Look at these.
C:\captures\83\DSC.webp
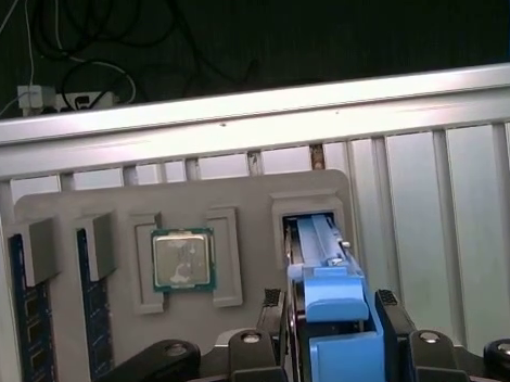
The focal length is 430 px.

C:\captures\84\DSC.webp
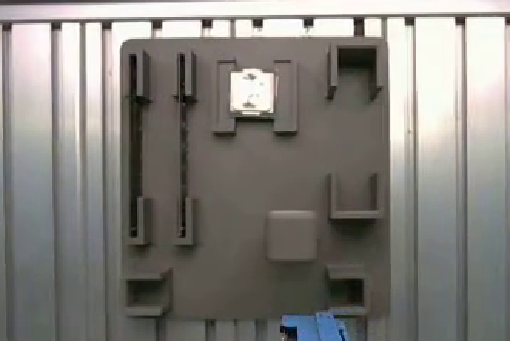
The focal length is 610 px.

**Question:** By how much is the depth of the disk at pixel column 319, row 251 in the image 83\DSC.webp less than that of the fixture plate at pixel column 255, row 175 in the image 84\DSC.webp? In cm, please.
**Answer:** 30.2 centimeters

